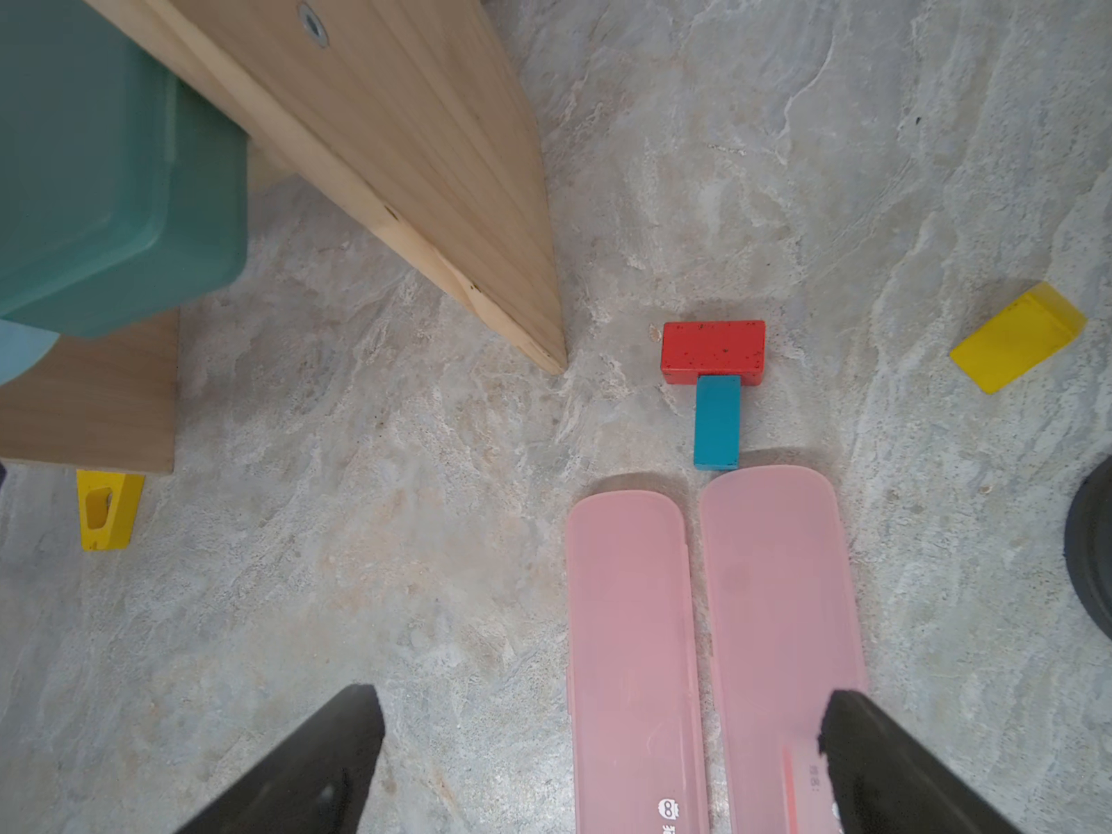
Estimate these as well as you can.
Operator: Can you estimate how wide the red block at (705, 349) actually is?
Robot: Approx. 30 millimetres
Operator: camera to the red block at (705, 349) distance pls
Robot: Approx. 275 millimetres
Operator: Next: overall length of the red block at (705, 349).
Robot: Approx. 59 millimetres
